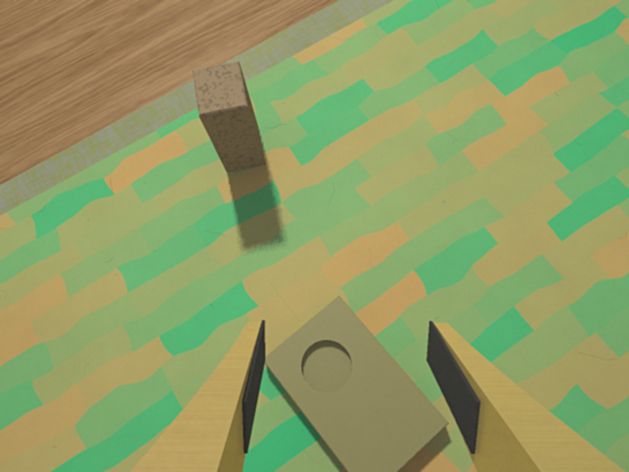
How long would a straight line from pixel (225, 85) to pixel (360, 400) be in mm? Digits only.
176
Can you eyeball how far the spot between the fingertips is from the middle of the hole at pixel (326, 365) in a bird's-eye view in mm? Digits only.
8
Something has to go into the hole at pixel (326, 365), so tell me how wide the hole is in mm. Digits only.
27
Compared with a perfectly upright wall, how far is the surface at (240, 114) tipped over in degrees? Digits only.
0
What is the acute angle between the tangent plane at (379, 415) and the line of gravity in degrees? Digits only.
90
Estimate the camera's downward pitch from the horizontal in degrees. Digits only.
71
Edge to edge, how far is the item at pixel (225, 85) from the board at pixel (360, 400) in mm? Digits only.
97
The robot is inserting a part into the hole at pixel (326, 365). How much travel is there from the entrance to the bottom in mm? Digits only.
4
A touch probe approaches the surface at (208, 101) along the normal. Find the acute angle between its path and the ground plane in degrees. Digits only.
90
